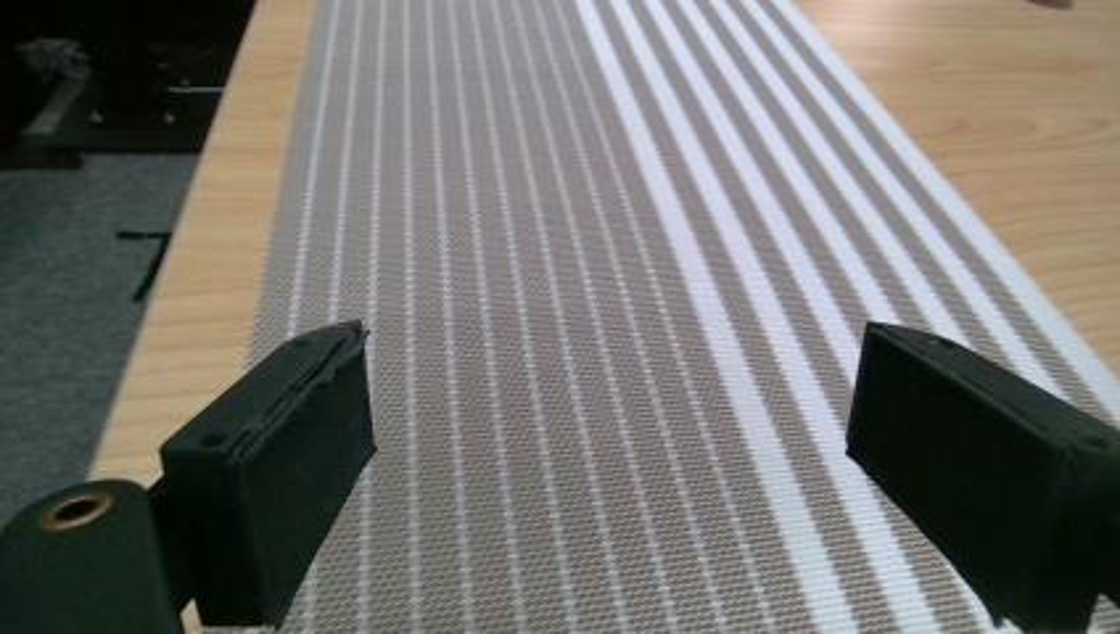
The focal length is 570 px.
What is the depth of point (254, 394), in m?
0.071
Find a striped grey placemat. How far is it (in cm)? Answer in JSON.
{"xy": [616, 204], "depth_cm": 23.7}
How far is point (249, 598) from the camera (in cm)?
6.5
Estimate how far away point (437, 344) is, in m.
0.189
